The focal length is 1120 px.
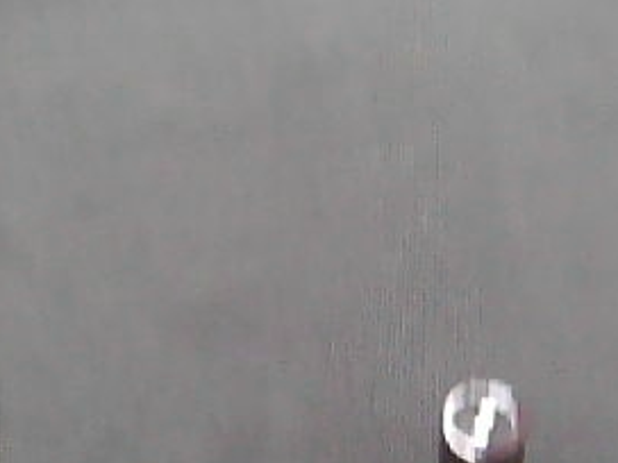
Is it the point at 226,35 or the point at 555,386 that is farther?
the point at 226,35

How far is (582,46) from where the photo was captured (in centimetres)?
62.4

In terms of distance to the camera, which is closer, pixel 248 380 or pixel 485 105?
pixel 248 380

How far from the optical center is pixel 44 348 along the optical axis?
18.62 inches

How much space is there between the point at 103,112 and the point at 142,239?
10.1 cm

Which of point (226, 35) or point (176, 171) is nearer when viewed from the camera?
point (176, 171)

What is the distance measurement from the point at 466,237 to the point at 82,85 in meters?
0.23

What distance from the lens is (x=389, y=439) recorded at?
1.424ft

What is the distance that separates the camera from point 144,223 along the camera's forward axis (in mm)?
525

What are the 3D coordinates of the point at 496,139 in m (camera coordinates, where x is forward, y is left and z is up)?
(0.565, -0.095, 0.046)

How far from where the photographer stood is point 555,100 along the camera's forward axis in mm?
588

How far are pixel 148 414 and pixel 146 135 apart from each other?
0.17 meters

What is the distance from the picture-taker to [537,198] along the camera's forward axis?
1.746 feet

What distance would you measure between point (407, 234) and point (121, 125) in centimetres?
16.4

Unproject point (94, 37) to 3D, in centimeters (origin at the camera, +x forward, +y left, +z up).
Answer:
(64.0, 12.3, 11.1)

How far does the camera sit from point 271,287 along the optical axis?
494mm

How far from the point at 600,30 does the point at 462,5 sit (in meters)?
0.08

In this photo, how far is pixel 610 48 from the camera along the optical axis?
0.62 m

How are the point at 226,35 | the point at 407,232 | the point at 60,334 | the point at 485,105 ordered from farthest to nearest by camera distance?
the point at 226,35
the point at 485,105
the point at 407,232
the point at 60,334

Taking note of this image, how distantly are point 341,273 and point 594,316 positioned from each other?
11.0cm

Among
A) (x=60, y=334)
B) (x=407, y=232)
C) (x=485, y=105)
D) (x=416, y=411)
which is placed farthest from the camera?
(x=485, y=105)

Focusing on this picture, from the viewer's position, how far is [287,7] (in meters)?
0.66

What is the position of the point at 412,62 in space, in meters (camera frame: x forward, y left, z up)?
(0.616, -0.057, 0.094)
